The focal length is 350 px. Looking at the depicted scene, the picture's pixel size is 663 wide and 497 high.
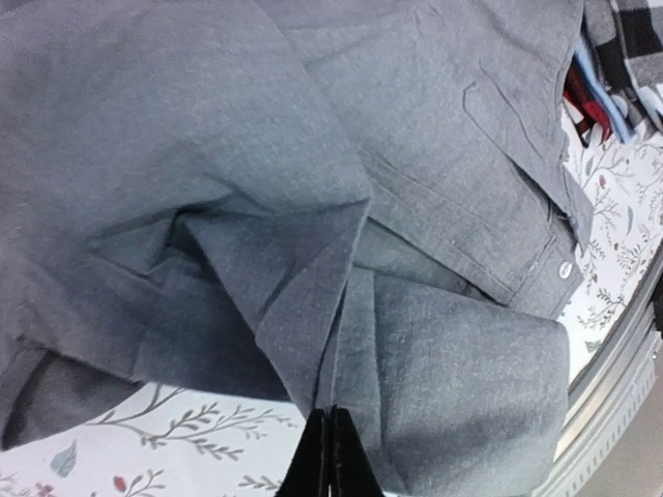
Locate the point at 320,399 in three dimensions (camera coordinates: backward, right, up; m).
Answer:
(-0.093, -0.002, -0.043)

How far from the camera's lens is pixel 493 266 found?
0.558 ft

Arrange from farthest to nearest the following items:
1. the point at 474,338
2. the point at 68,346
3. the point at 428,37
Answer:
the point at 428,37, the point at 474,338, the point at 68,346

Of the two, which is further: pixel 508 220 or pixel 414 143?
pixel 508 220

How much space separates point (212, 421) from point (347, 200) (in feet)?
0.397

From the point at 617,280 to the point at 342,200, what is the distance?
272 mm

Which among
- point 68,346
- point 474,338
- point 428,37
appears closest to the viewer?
point 68,346

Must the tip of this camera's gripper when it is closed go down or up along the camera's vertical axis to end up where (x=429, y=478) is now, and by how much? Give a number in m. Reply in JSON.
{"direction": "down", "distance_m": 0.030}

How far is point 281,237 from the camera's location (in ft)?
0.380

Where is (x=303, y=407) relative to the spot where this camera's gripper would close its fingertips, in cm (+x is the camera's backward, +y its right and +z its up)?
(-0.3, -0.8, 0.4)

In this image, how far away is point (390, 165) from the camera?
145mm

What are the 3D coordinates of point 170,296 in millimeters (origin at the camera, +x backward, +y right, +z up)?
(-128, -62, -21)

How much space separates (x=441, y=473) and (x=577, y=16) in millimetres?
274

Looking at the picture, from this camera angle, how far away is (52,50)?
0.090 meters

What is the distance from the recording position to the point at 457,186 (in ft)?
0.514

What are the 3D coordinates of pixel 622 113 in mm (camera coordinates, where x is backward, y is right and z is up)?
(-180, 211, 94)

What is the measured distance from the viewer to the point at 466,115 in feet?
0.498

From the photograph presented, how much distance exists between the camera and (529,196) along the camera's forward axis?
17.2 centimetres

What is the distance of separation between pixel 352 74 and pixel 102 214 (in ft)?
0.376

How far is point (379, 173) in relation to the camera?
14.5cm

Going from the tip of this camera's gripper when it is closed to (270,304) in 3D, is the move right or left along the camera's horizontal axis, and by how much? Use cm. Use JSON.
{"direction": "left", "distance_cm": 1.8}

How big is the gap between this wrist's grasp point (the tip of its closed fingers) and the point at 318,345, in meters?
0.024

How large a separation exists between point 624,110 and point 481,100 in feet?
0.453

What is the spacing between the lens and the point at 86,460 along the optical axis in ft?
0.423

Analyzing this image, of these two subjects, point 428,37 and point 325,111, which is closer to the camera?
point 325,111

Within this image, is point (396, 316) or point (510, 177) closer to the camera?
point (396, 316)

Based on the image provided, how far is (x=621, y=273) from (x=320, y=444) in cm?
30.2
